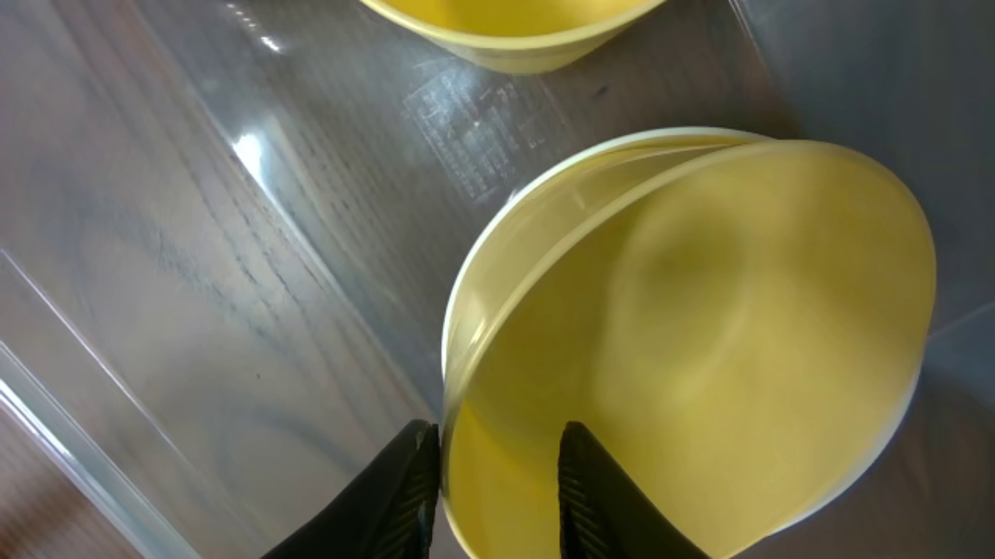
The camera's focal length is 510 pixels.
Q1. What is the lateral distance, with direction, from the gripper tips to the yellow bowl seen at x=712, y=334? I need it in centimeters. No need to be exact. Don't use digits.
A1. right: six centimetres

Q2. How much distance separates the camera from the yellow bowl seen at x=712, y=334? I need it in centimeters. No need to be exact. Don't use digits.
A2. fifteen centimetres

